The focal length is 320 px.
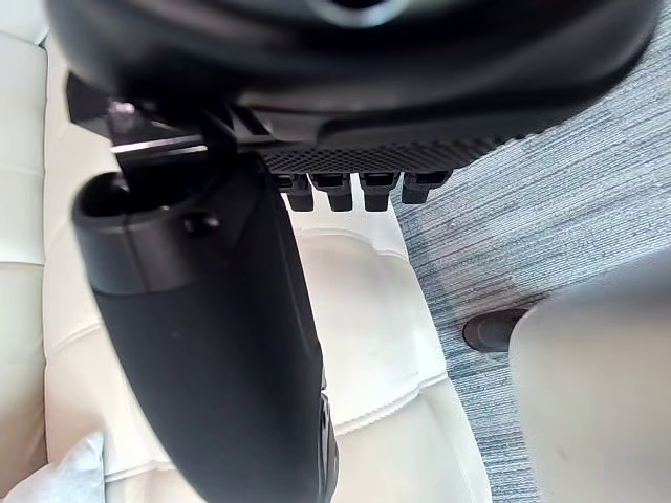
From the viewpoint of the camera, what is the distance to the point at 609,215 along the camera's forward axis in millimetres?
494

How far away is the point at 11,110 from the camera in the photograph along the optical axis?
63.1cm

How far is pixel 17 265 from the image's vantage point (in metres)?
0.543

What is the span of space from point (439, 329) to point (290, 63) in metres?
0.608

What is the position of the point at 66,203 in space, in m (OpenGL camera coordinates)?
(-0.516, 0.097, -0.582)

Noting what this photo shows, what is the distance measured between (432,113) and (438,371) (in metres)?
0.304

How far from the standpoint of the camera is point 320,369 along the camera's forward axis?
0.081 metres

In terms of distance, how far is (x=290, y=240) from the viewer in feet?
0.220

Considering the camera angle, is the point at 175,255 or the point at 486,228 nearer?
the point at 175,255

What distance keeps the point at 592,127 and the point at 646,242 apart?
0.672 feet

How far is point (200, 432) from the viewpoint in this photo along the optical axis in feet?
0.185

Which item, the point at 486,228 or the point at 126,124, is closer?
the point at 126,124

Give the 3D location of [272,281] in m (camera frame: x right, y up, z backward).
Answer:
(-0.012, -0.004, -0.051)

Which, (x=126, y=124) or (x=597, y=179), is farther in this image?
(x=597, y=179)

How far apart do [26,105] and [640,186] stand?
1168mm

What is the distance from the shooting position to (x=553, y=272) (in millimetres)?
520

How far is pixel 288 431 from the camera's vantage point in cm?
6.4

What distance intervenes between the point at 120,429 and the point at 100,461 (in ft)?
0.116

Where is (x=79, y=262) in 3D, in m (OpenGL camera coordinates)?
(-0.426, -0.011, -0.505)

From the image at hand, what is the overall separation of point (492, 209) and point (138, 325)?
623 mm

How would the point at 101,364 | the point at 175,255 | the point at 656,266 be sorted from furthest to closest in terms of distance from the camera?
the point at 101,364 > the point at 656,266 > the point at 175,255

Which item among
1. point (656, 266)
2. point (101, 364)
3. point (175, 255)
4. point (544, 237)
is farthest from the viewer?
point (544, 237)

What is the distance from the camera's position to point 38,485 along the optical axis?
1.006 ft
